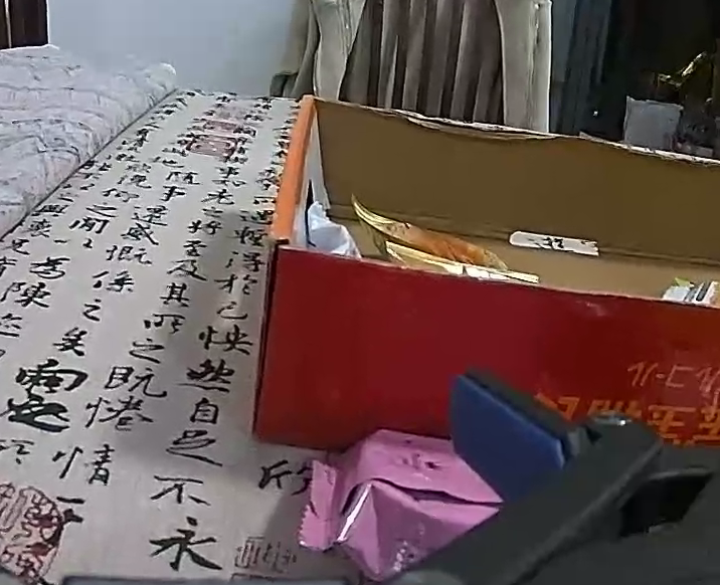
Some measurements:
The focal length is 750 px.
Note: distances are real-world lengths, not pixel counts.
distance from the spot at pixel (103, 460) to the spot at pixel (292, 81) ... 135.6 centimeters
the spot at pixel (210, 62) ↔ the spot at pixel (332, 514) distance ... 183.9 centimeters
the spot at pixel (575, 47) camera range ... 212.9 centimeters
